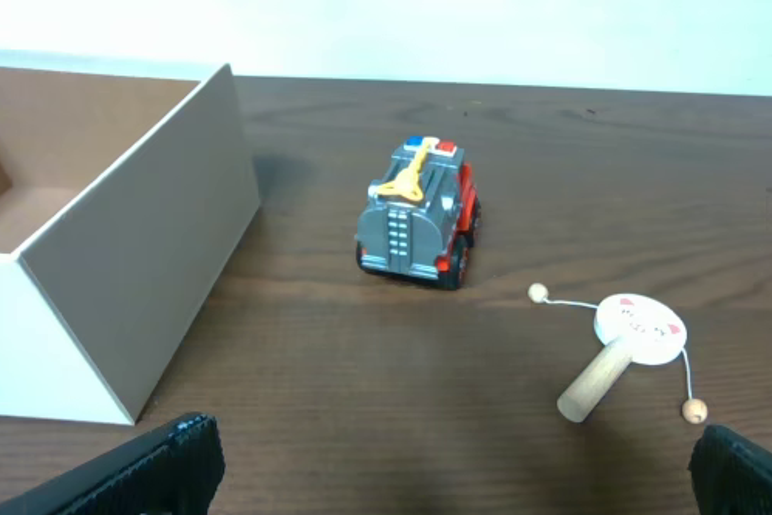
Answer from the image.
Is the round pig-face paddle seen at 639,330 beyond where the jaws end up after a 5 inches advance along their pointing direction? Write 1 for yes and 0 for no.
1

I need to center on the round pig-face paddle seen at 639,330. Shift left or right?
Right.

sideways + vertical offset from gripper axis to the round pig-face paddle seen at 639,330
4.0 inches right, then 2.7 inches down.

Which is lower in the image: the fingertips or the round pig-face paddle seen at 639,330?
The fingertips.

